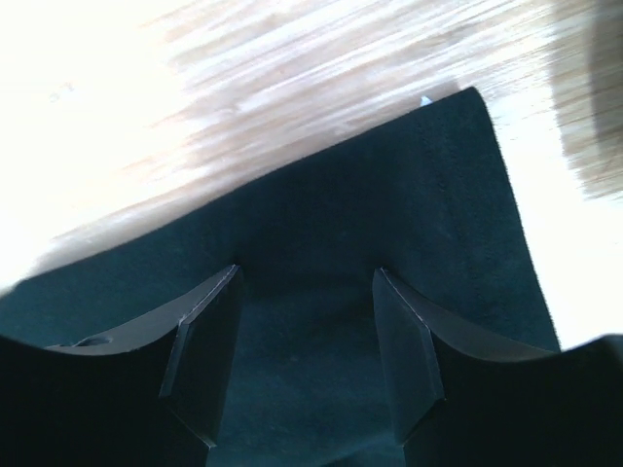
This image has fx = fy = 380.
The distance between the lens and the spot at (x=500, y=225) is 140 mm.
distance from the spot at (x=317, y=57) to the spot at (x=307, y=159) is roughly 36 mm
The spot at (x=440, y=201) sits 140 mm from the camera.
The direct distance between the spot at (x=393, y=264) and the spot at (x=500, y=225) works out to 42 mm.
